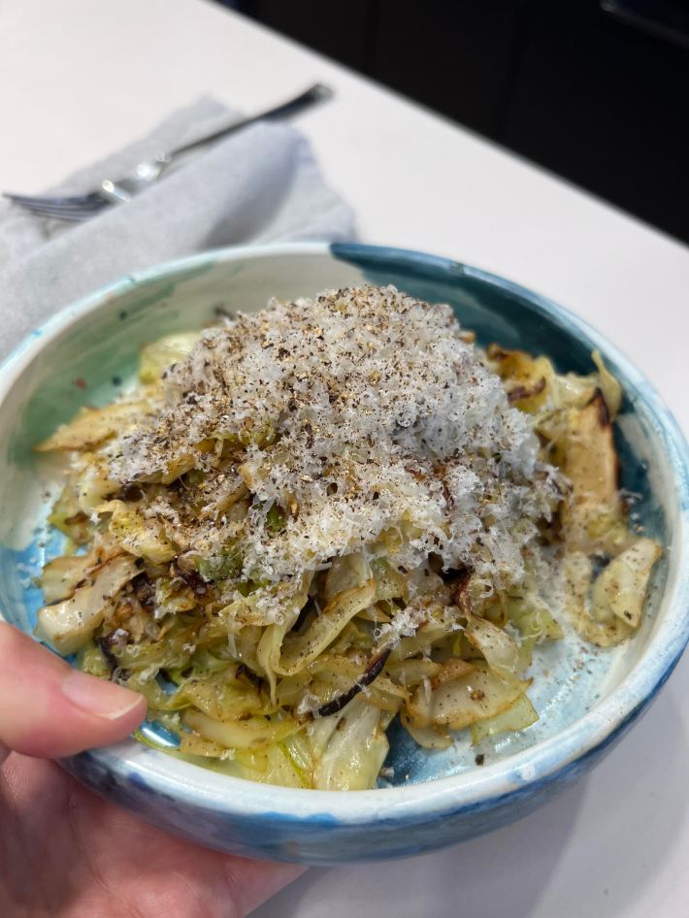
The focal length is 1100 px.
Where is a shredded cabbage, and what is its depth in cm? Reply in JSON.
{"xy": [357, 593], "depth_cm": 24.4}
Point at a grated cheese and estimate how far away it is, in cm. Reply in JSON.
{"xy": [345, 438], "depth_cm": 25.1}
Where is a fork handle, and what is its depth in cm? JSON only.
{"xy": [264, 115], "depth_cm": 44.1}
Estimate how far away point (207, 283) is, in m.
0.317
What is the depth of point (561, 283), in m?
0.394
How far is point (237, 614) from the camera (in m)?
0.244
